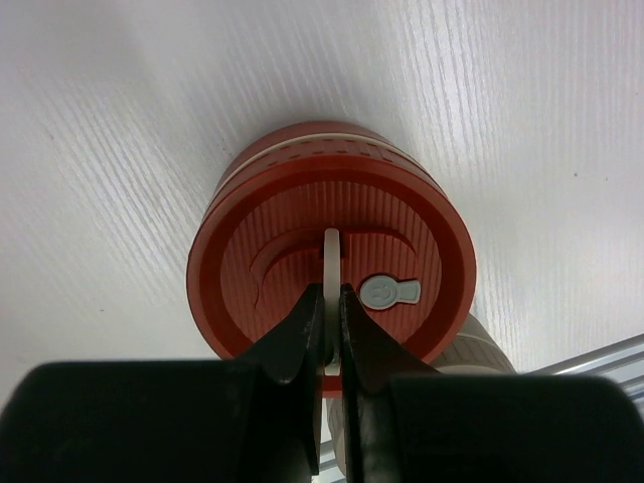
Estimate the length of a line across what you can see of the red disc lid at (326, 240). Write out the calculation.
True size ≈ 10.0 cm
Edges: (196, 237), (471, 244)
Size in pixels = sqrt((471 - 196)^2 + (244 - 237)^2) = 275 px
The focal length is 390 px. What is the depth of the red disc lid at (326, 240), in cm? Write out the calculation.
Distance = focal length * true size / size in pixels = 390 * 10.0 / 275 = 14.2 cm
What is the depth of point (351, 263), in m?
0.150
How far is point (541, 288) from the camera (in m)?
0.260
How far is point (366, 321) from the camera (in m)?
0.102
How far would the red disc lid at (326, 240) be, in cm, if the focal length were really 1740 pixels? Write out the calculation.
Distance = focal length * true size / size in pixels = 1740 * 10.0 / 275 = 63.3 cm
